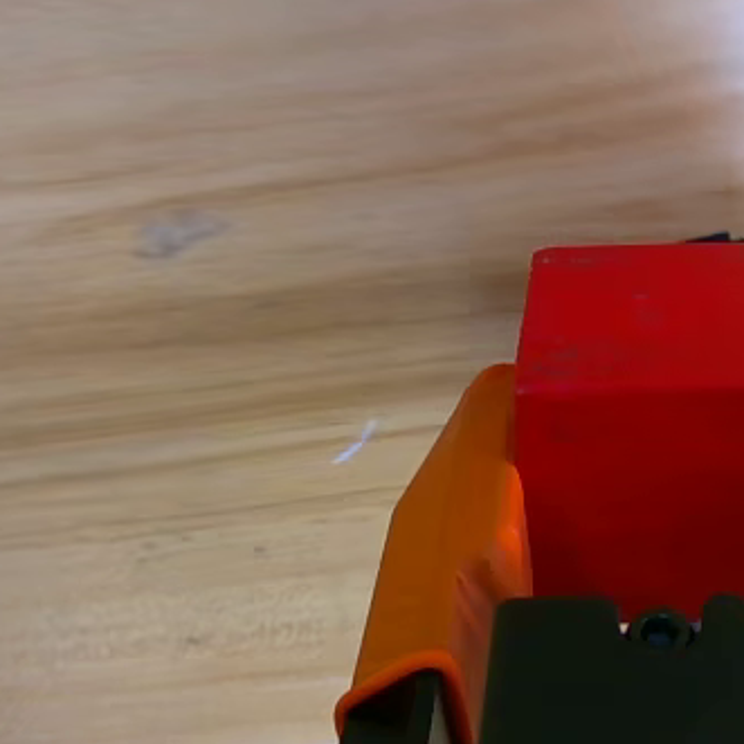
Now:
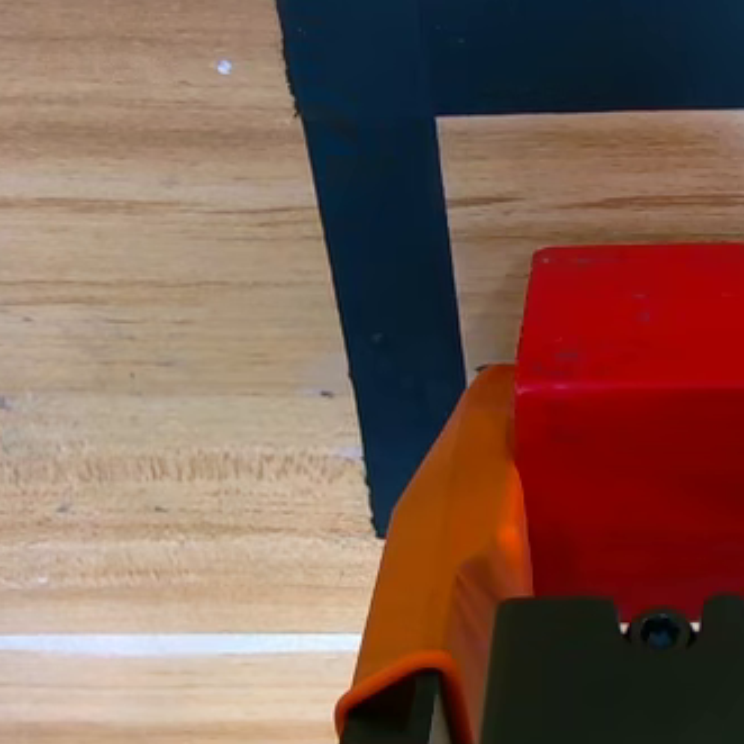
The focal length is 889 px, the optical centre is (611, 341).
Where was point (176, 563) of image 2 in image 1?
hidden
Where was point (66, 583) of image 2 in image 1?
hidden
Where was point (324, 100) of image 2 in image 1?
hidden
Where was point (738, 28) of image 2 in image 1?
out of view
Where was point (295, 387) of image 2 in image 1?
hidden
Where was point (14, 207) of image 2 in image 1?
[405, 435]
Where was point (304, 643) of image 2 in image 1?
hidden
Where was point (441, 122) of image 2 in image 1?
out of view
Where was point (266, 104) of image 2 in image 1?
hidden
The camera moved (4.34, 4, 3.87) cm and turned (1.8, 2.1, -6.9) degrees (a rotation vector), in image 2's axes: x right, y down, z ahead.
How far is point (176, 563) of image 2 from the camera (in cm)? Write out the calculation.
In image 1: hidden, so can't triangulate
Depth ≈ 17.5 cm
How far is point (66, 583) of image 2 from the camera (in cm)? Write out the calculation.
In image 1: hidden, so can't triangulate
Depth ≈ 17.8 cm
